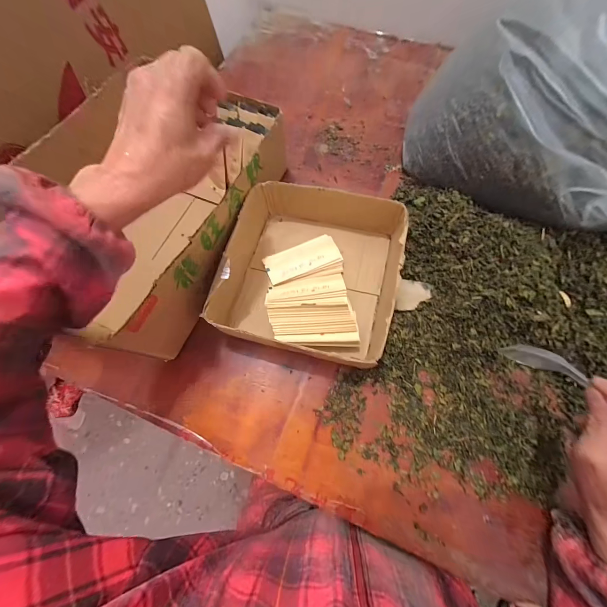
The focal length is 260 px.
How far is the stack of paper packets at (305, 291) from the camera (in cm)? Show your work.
Opposite edges: (322, 235), (321, 347)
Physical size ≈ 16.5 cm
Size in the image = √((322 - 321)² + (347 - 235)²) = 112 px
Depth = focal length × physical size / size in the image = 260 × 16.5 / 112 = 38.3 cm
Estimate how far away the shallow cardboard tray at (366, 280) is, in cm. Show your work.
Opposite edges: (225, 246), (397, 289)
Physical size ≈ 25.3 cm
Size in the image = √((397 - 225)² + (289 - 246)²) = 177 px
Depth = focal length × physical size / size in the image = 260 × 25.3 / 177 = 37.2 cm
